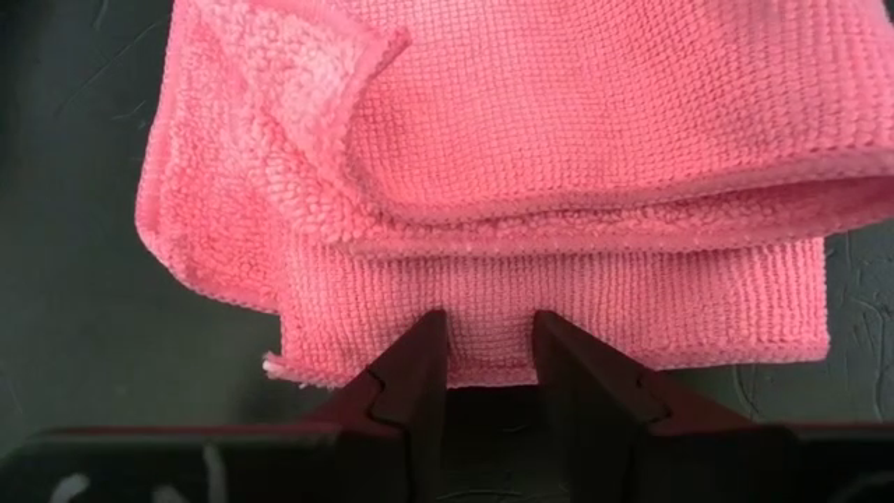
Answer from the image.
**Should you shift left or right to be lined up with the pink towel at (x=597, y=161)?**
Right.

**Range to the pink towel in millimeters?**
~94 mm.

